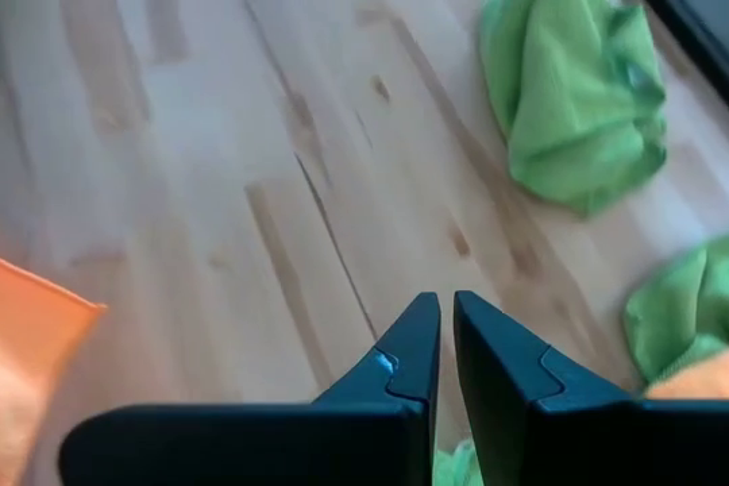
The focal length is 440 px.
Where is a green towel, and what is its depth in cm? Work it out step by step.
Position in the image: (575, 93)
Edges: (493, 108), (660, 104)
Apparent size = √((660 - 493)² + (108 - 104)²) = 167 px
Actual size ≈ 13.0 cm
Depth = focal length × actual size / apparent size = 440 × 13.0 / 167 = 34.3 cm
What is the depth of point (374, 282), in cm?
30.2
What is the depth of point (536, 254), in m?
0.319
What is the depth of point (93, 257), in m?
0.292
